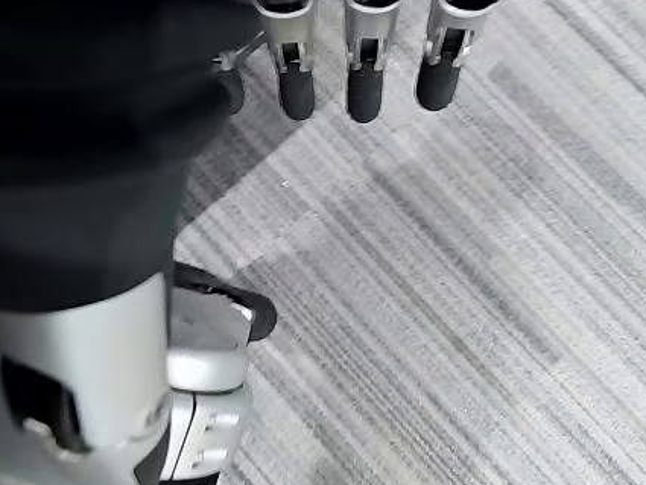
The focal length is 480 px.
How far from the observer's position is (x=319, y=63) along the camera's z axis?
598mm

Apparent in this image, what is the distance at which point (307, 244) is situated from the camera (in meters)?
0.569

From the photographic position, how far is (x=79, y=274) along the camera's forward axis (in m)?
0.067

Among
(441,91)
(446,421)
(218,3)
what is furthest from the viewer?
(446,421)

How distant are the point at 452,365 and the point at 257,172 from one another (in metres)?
0.321

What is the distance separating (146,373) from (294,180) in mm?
492

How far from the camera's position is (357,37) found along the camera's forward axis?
154mm

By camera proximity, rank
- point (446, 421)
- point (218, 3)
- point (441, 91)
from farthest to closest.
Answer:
point (446, 421) > point (441, 91) > point (218, 3)

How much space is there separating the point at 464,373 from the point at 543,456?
0.399 ft

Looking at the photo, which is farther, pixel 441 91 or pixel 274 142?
pixel 274 142

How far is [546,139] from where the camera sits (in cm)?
57.6

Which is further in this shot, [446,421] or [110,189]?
[446,421]

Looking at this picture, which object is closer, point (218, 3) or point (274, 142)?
point (218, 3)

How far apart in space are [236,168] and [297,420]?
0.302m

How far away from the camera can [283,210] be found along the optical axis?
57.4 cm

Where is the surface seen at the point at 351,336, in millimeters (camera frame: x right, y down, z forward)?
(32, 108, 552)

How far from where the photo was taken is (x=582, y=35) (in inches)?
23.22

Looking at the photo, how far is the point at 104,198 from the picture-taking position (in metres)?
0.059

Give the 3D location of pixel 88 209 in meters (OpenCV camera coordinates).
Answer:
(-0.029, -0.004, 0.059)

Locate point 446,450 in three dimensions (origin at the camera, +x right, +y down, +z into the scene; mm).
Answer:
(135, 229, 537)

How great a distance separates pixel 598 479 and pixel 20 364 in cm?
61.8

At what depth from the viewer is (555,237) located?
0.561m

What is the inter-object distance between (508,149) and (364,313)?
265 millimetres
